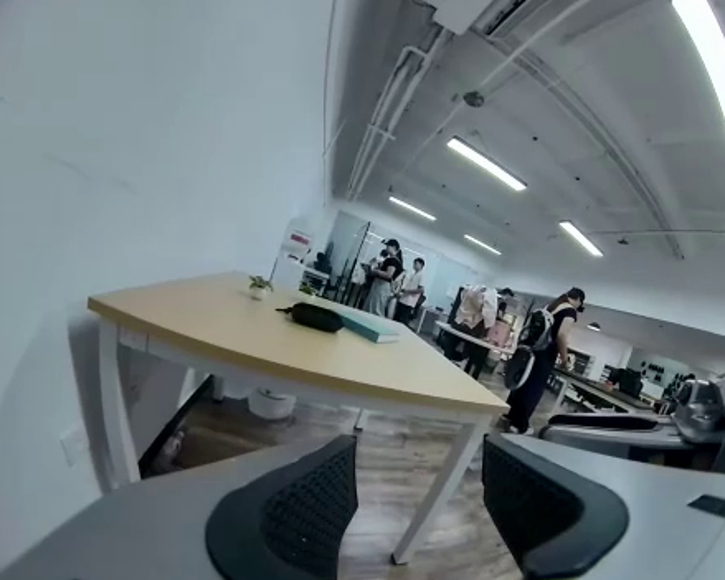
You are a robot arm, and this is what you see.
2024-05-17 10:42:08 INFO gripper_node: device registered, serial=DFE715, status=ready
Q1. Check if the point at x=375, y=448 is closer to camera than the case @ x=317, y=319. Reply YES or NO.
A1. NO

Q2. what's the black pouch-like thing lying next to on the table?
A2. a flat teal box or book

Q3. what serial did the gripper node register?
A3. DFE715

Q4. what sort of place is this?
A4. It's an indoor office or workshop space with desks and several people standing around.

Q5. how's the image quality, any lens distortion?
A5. wide-angle distortion, a bit soft

